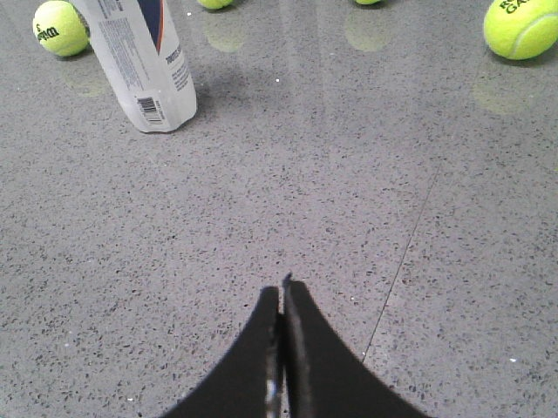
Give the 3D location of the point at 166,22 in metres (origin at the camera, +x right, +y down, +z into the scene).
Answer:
(-0.092, -0.150, 0.366)

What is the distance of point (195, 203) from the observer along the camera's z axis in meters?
0.352

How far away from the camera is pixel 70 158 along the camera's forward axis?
1.380 feet

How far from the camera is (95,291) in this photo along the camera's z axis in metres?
0.307

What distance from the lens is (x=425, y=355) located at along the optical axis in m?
0.243

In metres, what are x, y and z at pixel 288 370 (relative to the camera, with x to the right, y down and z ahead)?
(0.003, 0.037, 0.094)

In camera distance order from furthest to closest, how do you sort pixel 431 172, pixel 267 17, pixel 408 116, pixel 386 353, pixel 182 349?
pixel 267 17, pixel 408 116, pixel 431 172, pixel 182 349, pixel 386 353

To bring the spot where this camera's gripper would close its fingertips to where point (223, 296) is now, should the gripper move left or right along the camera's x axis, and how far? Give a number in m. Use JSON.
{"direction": "left", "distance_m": 0.038}

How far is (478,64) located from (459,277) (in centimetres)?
25.2

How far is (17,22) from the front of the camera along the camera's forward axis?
688 millimetres

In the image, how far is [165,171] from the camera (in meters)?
0.386

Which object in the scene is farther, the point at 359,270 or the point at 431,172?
the point at 431,172

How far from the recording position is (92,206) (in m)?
0.369

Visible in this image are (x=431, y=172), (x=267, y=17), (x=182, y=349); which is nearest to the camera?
(x=182, y=349)

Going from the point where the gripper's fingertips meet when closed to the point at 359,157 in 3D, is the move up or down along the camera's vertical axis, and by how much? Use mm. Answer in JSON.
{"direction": "up", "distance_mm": 67}

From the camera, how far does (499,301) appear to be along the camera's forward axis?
10.15 inches

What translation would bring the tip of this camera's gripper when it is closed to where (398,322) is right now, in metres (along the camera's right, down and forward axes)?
(0.070, 0.042, 0.142)

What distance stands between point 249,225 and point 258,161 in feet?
0.236

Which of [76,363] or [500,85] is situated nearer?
[76,363]

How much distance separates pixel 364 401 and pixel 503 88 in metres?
0.405

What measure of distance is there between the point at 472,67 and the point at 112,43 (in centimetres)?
33.3

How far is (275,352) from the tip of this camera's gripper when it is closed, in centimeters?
3.4

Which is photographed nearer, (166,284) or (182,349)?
(182,349)

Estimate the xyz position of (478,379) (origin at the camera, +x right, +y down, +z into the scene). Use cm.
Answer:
(10.8, 9.6, 23.1)

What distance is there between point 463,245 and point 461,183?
5.8 centimetres

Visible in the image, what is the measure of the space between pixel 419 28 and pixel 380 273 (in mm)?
333

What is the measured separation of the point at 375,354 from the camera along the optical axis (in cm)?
24.7
